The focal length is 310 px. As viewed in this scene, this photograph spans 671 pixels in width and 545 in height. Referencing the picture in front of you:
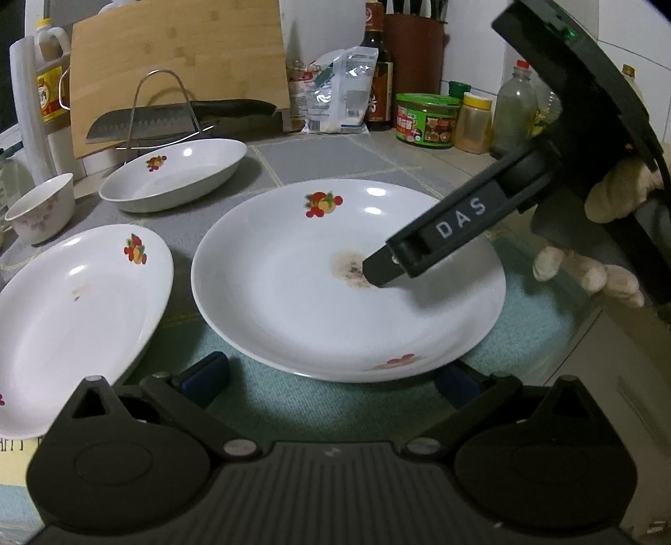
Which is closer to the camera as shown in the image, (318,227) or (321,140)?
(318,227)

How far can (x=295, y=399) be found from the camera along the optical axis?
0.475 feet

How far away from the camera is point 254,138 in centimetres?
47.1

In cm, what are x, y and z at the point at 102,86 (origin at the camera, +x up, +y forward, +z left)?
(28.5, 29.8, 34.1)

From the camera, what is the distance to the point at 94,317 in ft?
0.584

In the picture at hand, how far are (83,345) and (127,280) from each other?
0.208 feet

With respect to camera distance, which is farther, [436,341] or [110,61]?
[110,61]

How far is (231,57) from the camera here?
1.205ft

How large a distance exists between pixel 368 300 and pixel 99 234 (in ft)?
0.713

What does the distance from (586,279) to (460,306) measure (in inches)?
3.17

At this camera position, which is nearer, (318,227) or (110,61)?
(318,227)

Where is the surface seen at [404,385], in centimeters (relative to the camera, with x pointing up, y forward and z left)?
(-5.4, 15.0, -3.6)

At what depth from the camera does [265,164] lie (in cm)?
37.5

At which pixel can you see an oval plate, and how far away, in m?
[71,310], 0.179 m

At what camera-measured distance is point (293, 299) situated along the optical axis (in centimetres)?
19.5

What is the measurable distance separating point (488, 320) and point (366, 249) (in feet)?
0.360

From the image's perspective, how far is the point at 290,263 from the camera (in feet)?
0.714

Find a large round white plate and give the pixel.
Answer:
(327,293)

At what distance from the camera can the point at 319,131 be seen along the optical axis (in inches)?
18.74

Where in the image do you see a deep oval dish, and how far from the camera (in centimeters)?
(176, 172), 35.8 centimeters
